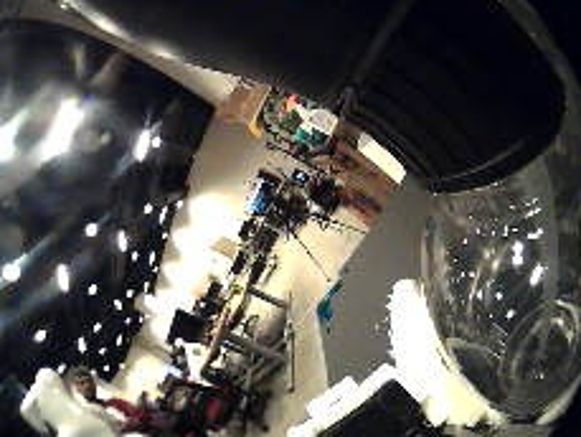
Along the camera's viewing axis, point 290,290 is 2.91 m out.
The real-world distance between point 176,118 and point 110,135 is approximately 1.93 m.
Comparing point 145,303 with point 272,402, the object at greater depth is point 145,303.
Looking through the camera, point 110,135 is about 2.49 m away.
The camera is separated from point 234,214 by 5.63 m.
